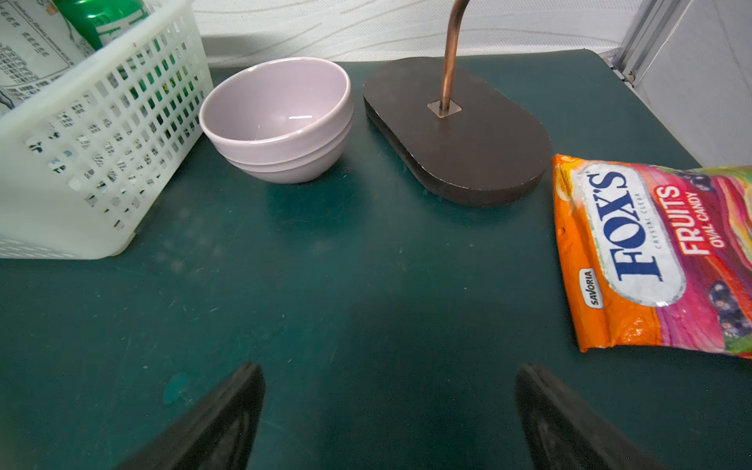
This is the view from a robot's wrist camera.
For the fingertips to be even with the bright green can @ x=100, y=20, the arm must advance 9.3 inches.
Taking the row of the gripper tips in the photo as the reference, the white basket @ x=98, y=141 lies above it.
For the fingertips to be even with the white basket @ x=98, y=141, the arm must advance 4.9 inches.
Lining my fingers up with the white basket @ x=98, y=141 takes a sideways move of 7.8 inches left.
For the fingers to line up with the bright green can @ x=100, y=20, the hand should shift 10.5 inches left.
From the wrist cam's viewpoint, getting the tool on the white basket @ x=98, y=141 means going up.
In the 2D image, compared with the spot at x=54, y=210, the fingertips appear lower.
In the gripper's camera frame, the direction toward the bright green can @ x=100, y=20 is up.
